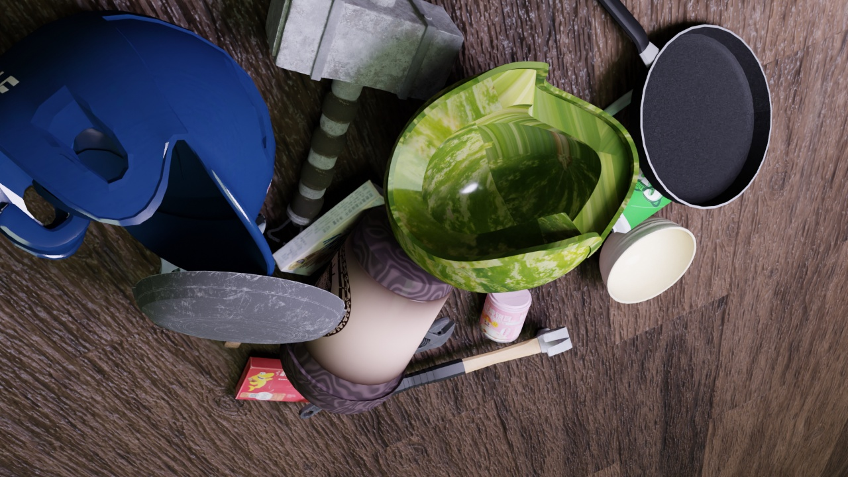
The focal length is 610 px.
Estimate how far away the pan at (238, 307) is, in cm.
68.1
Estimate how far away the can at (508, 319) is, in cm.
94.0
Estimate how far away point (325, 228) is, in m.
0.728
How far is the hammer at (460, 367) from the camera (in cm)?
97.7
